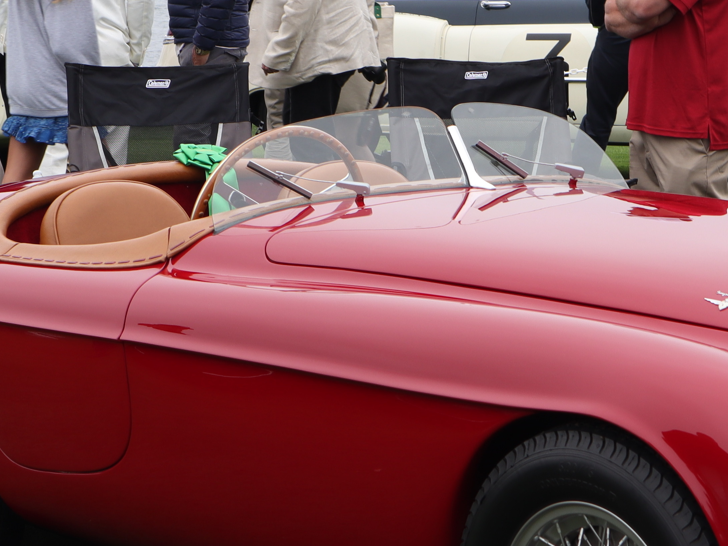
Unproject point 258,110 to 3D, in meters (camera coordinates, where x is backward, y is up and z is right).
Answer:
(-11.07, 1.04, -0.67)

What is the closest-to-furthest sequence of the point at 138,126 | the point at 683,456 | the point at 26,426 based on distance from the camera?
the point at 683,456 < the point at 26,426 < the point at 138,126

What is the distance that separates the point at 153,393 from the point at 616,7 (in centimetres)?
315

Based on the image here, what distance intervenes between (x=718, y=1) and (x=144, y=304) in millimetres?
3227

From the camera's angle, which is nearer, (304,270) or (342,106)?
(304,270)

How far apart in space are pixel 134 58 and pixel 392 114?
5083mm

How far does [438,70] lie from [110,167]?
1856 millimetres

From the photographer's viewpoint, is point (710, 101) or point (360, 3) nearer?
point (710, 101)

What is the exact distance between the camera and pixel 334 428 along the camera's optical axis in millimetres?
3093

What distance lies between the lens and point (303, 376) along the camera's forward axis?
314cm

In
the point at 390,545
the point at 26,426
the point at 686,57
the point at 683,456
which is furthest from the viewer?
the point at 686,57

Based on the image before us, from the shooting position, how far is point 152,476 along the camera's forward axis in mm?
3487

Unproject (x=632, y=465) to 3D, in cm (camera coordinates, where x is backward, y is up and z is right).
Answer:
(-261, -30, 42)

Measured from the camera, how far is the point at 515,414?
2794 millimetres

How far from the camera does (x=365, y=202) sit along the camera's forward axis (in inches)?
147

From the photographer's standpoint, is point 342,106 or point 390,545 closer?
point 390,545

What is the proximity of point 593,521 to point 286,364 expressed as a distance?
736 mm

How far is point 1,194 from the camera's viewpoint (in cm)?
442

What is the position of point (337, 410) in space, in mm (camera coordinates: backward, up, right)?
(-3088, -252, -48)

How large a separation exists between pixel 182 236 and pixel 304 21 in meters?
4.55

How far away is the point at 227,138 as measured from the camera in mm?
7743

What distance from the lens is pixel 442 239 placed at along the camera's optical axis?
11.0ft

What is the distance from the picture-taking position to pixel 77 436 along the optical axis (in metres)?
3.65
